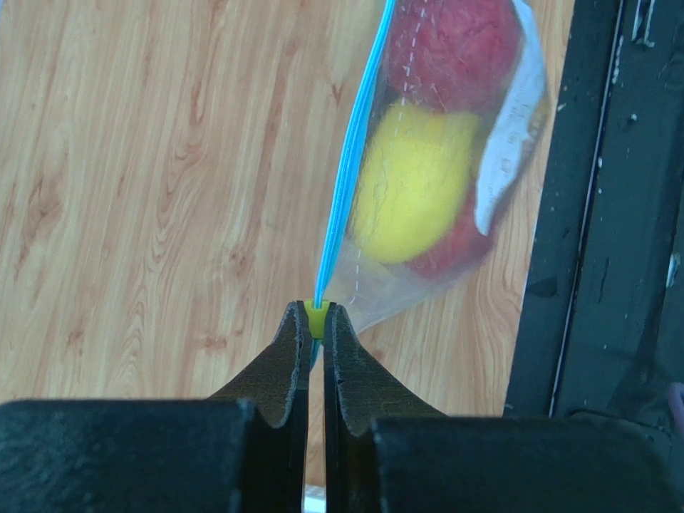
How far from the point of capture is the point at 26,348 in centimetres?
53.6

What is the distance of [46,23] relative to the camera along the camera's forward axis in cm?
57.8

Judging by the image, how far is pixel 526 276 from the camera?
403mm

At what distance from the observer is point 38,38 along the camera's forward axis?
57.9 centimetres

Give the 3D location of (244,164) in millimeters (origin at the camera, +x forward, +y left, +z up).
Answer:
(485, 104, 96)

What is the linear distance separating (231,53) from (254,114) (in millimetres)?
78

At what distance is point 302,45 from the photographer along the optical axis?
0.481 metres

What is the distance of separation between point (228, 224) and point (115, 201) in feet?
0.495

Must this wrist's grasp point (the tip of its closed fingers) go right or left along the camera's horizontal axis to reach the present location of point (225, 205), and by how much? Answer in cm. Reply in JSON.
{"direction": "left", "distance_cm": 11.6}

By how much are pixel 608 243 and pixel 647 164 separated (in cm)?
7.1

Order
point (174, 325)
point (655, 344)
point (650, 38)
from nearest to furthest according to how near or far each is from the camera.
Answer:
point (655, 344) < point (650, 38) < point (174, 325)

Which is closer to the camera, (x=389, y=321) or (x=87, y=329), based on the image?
(x=389, y=321)

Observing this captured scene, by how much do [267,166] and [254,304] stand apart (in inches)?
5.63

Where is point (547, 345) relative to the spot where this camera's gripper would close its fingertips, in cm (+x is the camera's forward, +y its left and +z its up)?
(25.5, -18.4, -5.7)

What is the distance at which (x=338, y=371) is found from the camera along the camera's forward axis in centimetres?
9.2

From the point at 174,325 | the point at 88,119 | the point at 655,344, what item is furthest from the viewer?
the point at 88,119

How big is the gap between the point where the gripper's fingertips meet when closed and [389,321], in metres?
0.288

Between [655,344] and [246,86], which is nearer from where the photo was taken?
[655,344]

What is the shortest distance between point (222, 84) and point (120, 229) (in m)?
0.200

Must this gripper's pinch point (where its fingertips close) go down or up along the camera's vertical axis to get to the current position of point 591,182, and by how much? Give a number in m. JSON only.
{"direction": "up", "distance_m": 0.083}

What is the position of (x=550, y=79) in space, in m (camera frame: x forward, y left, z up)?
(0.415, -0.183, 0.156)

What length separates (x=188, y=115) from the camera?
509 mm

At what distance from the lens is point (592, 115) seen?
409 mm

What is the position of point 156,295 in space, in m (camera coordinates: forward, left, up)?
(0.497, 0.204, -0.043)

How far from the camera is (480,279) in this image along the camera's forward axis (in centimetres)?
41.5

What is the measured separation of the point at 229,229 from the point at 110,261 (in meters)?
0.154
